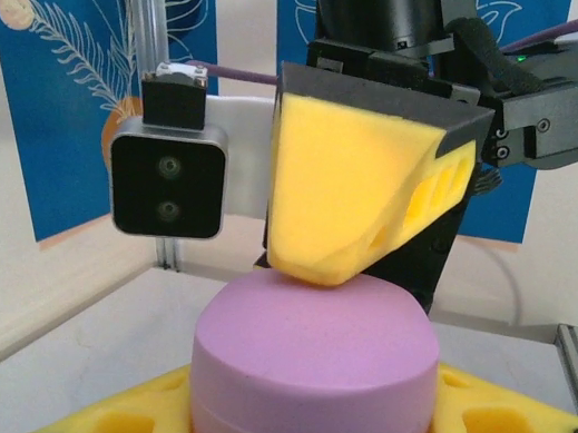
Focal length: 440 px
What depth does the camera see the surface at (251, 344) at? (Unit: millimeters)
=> 65 mm
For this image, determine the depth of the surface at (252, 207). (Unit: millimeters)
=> 183 mm
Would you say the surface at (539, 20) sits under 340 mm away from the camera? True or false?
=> False
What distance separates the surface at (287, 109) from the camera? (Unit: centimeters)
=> 8.9 cm
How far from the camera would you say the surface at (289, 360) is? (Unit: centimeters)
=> 6.1 cm
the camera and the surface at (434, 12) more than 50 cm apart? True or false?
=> False
